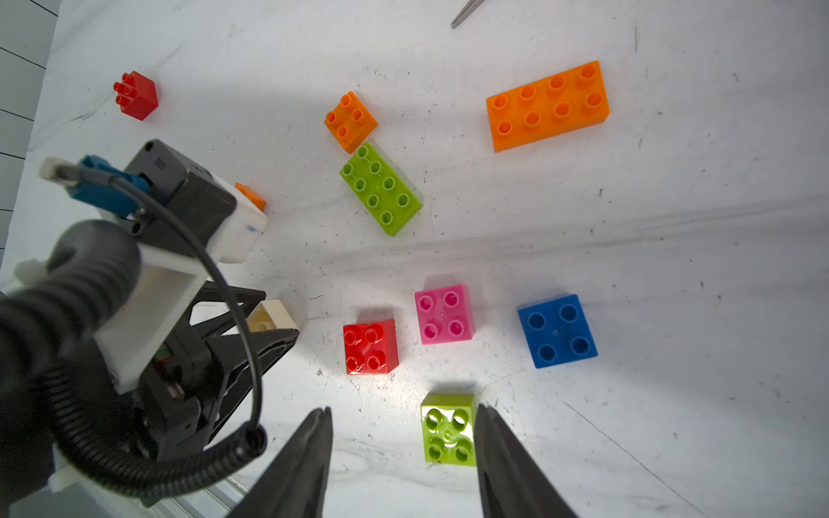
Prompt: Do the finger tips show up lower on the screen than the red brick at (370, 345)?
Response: Yes.

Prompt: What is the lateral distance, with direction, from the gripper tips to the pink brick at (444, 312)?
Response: Right by 24 millimetres.

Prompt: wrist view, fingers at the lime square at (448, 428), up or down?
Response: Down.

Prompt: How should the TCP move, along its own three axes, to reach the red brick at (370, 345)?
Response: Left by 24 millimetres, down by 48 millimetres and forward by 88 millimetres.

